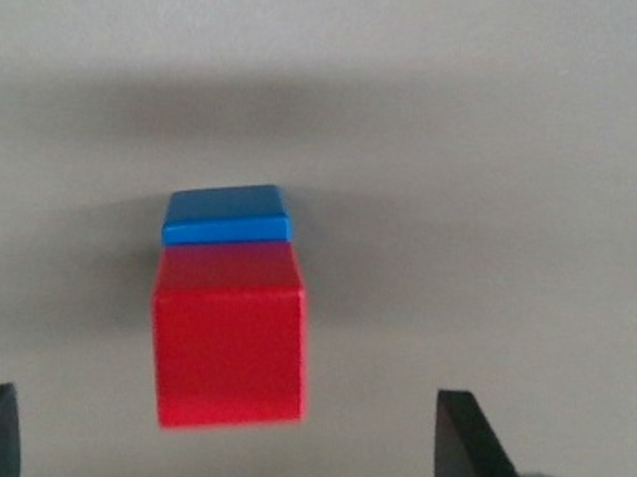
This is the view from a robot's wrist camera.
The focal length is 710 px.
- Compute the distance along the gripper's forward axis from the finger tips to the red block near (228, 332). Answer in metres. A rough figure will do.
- around 0.07m
